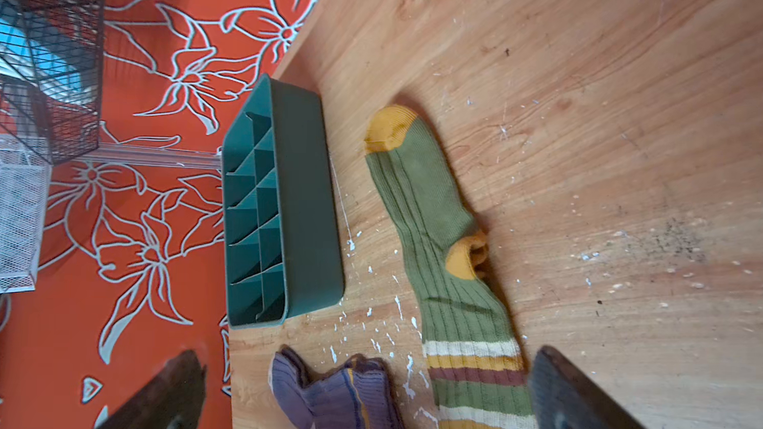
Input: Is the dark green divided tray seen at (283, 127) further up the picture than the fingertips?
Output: Yes
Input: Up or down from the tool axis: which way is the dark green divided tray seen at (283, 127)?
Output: Down
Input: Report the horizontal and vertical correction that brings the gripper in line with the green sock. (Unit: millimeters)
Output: 92 mm to the right, then 191 mm down
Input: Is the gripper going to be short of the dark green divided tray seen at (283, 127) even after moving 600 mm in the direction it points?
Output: No
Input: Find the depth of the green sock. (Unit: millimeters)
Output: 260 mm
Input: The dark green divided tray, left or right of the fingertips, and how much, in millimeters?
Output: 105 mm to the left
